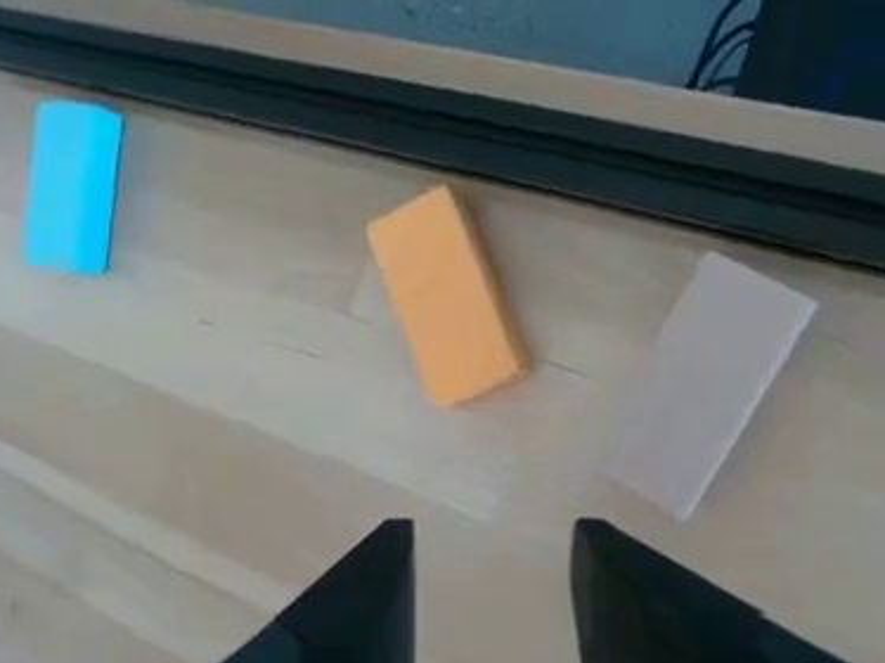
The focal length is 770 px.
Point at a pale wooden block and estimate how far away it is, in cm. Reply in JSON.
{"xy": [737, 318], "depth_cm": 18.1}
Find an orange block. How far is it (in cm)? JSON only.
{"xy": [427, 249], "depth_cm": 22.8}
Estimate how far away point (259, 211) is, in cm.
26.8
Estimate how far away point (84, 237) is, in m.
0.288
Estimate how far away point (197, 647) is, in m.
0.285
